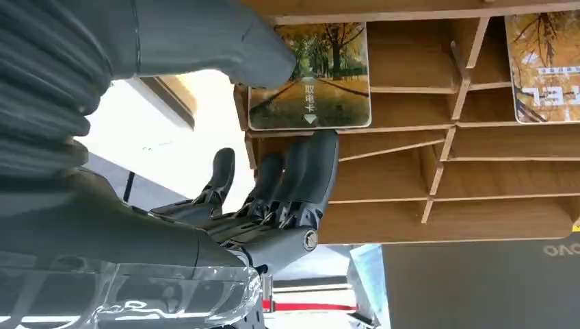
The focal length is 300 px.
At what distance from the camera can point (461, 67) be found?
0.470 ft

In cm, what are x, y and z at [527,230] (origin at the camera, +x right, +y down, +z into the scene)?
(16.3, 4.4, 20.2)

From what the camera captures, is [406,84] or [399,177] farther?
[399,177]

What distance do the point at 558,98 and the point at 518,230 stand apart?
4.11 inches

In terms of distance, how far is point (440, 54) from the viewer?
0.148 metres

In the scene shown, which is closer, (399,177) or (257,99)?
(257,99)

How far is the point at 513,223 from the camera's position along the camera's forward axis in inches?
8.07

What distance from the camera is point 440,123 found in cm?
15.5

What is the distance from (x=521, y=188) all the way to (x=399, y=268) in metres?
0.150

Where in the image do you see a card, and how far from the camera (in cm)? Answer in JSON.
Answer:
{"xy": [311, 86], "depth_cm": 13.5}

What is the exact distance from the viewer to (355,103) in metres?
0.135

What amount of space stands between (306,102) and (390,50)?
55 mm

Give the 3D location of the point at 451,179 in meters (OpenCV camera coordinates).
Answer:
(0.107, 0.009, 0.196)

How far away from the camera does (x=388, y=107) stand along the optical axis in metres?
0.159

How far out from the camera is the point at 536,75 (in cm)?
14.0

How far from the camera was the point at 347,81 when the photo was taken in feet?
0.444

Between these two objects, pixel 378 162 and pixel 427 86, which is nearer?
pixel 427 86

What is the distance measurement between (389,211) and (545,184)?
99 mm
